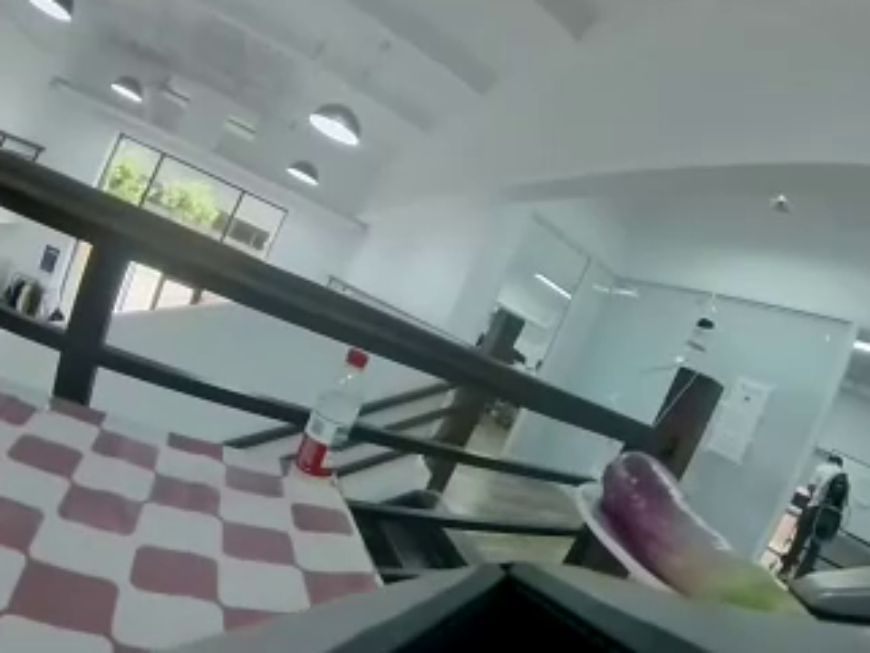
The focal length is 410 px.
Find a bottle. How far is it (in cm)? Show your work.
Location: (335, 412)
Endpoints: (307, 471), (363, 353)
Size in pixels = sqrt((363 - 307)^2 + (471 - 353)^2) = 131 px
Actual size: about 20.3 cm
Distance from the camera = focal length * actual size / size in pixels = 410 * 20.3 / 131 = 63.5 cm
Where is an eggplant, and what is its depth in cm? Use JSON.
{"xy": [642, 504], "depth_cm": 20.4}
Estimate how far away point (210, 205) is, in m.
5.433
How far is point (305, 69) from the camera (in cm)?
414.7
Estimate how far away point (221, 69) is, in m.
4.184
